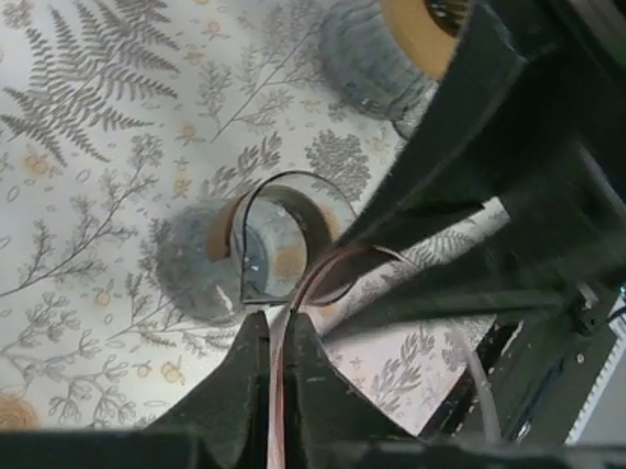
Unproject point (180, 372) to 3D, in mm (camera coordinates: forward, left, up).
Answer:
(398, 91, -94)

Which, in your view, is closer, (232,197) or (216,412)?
(216,412)

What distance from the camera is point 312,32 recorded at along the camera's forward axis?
0.500m

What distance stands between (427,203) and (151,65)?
0.307m

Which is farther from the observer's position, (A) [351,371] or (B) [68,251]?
(A) [351,371]

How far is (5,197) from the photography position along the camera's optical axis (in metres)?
0.361

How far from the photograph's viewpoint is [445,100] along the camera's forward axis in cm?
15.6

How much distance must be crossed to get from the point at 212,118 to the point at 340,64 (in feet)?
0.370

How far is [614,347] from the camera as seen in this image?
629 mm

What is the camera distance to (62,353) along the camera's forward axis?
363 mm

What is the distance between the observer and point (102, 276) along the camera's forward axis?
383 mm

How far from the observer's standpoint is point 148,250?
401 mm

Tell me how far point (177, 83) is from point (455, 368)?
330 millimetres

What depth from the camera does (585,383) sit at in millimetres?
594

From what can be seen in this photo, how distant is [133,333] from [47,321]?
0.055 m

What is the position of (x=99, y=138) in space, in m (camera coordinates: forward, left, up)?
(0.396, 0.145, 0.065)
